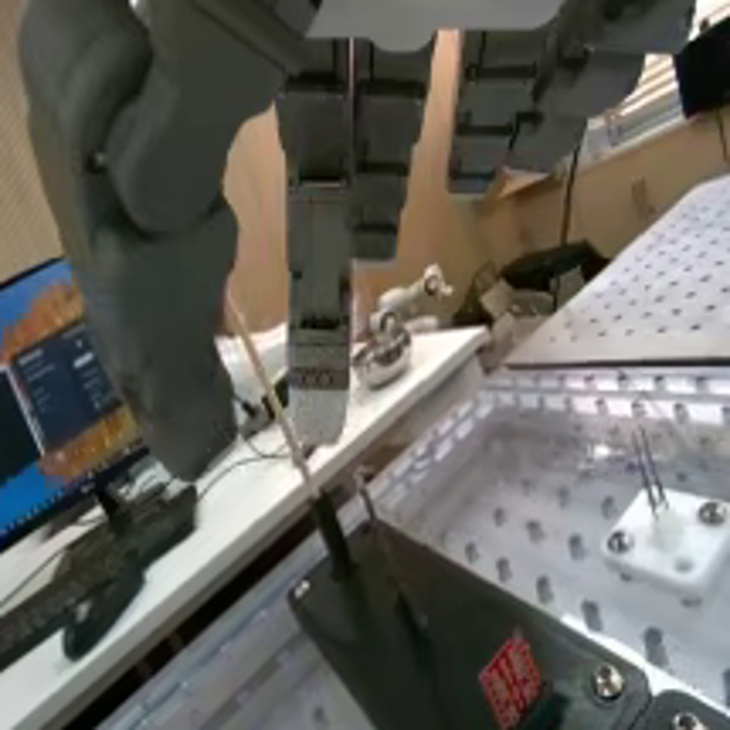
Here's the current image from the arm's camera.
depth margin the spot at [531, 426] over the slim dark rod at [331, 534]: 5 cm
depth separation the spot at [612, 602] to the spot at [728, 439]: 4 cm
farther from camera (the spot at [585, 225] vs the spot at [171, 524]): the spot at [585, 225]
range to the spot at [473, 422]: 37 cm
